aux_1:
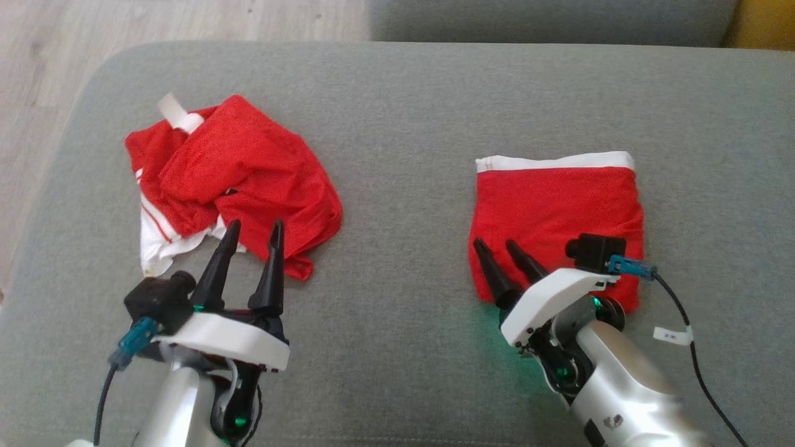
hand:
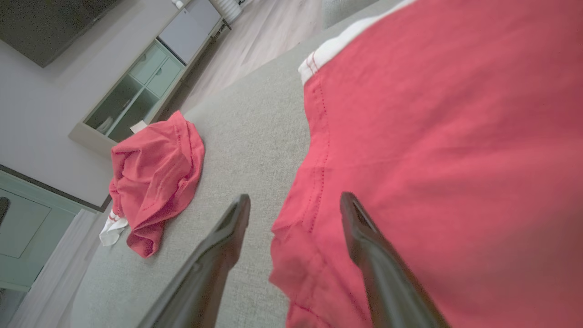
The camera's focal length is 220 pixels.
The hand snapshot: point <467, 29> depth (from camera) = 74 millimeters
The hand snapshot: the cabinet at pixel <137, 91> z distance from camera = 1833 millimeters
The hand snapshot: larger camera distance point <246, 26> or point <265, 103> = Point <246, 26>
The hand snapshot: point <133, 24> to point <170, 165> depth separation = 1871 millimeters
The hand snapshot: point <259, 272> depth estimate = 141 millimeters
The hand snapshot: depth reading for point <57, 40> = 1551 millimeters
